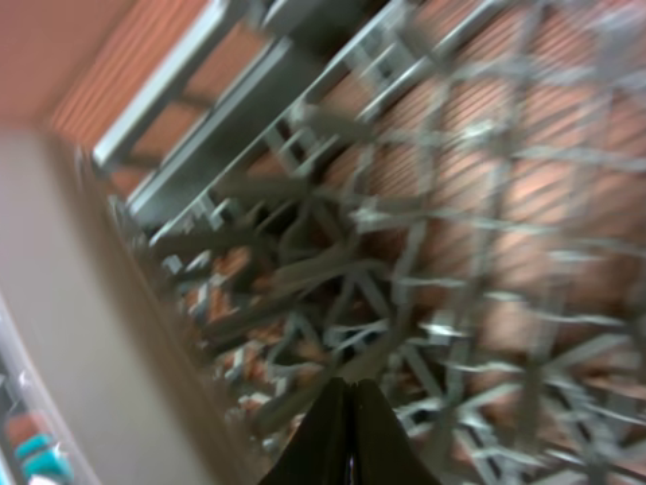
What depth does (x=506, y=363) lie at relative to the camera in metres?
0.23

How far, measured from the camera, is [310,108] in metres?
0.26

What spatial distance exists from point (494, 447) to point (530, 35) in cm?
21.8

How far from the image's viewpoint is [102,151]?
0.765 feet

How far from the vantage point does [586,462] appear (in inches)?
8.33

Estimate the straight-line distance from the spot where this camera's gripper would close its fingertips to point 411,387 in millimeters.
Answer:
178

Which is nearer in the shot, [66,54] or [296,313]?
[296,313]

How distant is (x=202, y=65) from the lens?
0.20m

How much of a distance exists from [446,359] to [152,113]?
204mm

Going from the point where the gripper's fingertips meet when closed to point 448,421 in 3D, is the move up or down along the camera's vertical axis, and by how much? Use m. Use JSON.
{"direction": "down", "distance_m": 0.068}

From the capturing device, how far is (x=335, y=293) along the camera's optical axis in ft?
0.92

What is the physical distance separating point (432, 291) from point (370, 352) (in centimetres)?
5.3

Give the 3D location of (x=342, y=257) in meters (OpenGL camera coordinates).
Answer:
(0.013, -0.010, -0.274)

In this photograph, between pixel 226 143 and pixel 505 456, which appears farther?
pixel 226 143

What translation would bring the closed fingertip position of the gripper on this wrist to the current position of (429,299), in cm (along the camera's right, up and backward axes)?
(5.7, 0.1, -15.7)

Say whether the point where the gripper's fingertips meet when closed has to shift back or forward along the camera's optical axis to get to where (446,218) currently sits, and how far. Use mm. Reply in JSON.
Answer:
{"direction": "forward", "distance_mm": 147}

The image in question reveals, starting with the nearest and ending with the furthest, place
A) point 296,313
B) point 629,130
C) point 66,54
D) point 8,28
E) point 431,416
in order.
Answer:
point 629,130
point 431,416
point 296,313
point 8,28
point 66,54

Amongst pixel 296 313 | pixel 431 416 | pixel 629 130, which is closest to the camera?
pixel 629 130

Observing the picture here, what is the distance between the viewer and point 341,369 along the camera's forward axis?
0.27 m

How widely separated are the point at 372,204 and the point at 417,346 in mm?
89

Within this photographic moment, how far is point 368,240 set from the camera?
0.884 ft

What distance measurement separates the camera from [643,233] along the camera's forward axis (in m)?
0.20

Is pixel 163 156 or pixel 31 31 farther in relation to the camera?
pixel 31 31

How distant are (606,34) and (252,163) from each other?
0.21 meters

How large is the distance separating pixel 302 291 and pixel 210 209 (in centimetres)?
9.2

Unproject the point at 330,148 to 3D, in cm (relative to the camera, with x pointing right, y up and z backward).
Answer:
(0.5, 5.8, -26.9)

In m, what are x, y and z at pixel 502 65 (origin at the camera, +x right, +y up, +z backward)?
(0.093, 0.092, -0.220)
